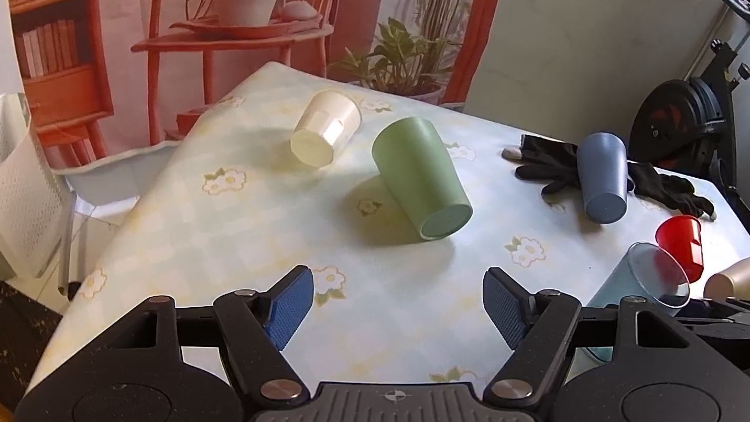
The breadth of the beige cup at (329, 121) is about 5cm.
The green cup at (413, 161) is roughly 6cm across.
Comparing the exercise bike and the green cup at (413, 161), the more distant object is the exercise bike.
